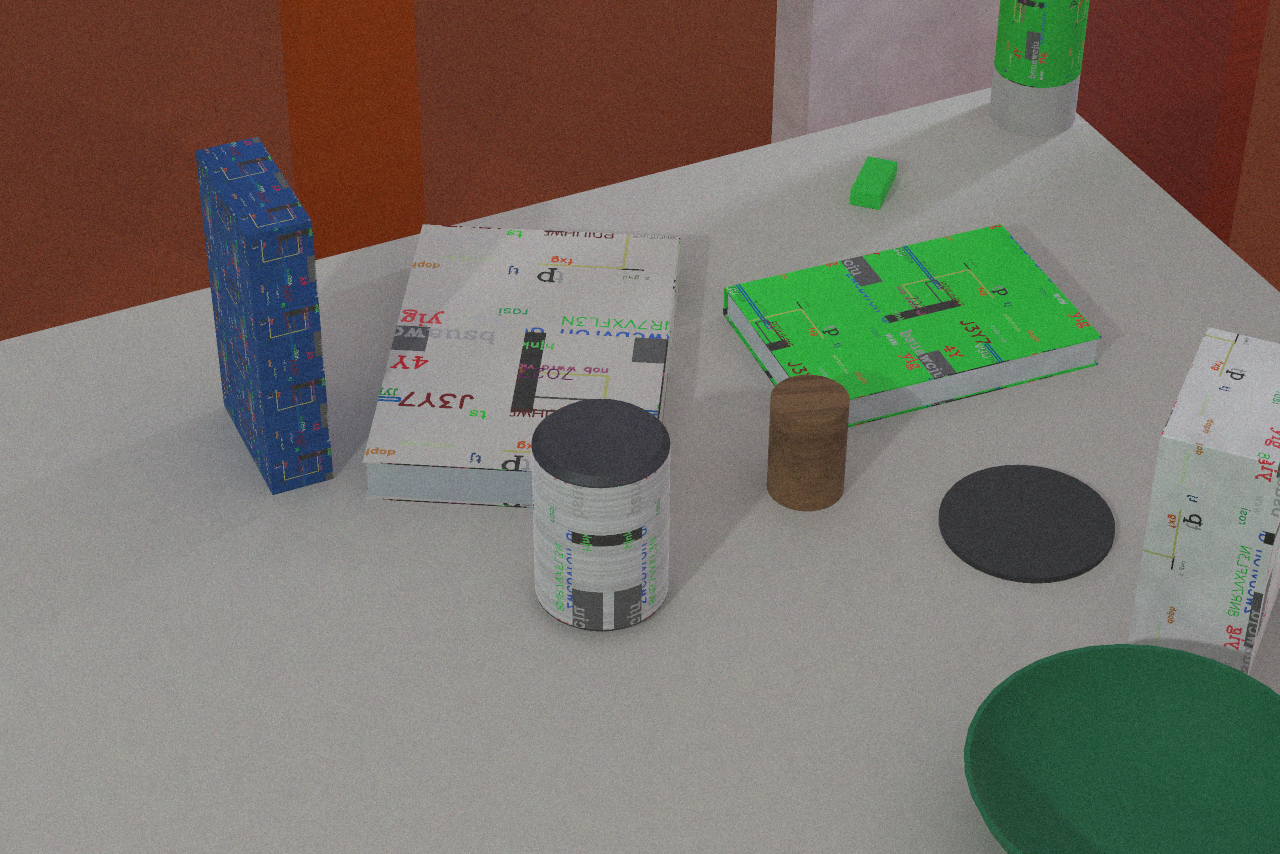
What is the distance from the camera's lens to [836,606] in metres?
1.502

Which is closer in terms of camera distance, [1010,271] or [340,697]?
[340,697]

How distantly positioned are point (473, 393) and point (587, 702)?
24.4cm

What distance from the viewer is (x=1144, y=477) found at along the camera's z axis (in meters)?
1.591

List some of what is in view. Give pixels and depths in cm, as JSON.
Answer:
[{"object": "book", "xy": [915, 323], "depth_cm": 167.4}, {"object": "box", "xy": [266, 313], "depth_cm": 149.6}]

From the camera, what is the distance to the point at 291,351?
151.9 centimetres

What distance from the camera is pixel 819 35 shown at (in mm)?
2868

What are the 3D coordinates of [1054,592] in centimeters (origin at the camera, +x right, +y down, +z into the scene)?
(23.1, 9.2, 151.2)

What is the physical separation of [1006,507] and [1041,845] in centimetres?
26.5

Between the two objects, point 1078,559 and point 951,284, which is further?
point 951,284

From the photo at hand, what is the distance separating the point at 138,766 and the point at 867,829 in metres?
0.376

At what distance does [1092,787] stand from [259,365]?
0.511 m

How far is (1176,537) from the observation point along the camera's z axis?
1414 mm

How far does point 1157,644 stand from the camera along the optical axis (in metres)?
1.462

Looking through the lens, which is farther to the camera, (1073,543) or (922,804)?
(1073,543)

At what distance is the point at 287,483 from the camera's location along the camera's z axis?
1573mm

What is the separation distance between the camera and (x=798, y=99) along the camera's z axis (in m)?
2.935

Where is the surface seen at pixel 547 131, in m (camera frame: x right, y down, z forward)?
(-0.116, -0.371, 3.411)
